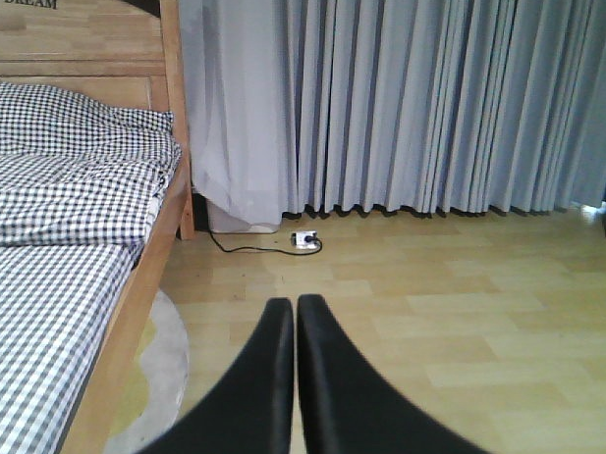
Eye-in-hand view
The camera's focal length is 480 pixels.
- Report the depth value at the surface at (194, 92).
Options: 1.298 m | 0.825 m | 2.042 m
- 2.042 m
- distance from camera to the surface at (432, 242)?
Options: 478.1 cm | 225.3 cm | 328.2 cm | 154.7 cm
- 225.3 cm
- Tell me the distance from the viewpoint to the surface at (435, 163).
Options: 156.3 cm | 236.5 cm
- 236.5 cm
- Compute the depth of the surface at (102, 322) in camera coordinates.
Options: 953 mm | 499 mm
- 953 mm
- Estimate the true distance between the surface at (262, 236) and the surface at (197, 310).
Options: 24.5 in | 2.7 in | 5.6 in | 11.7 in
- 24.5 in
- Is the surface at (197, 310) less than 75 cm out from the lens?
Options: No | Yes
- No
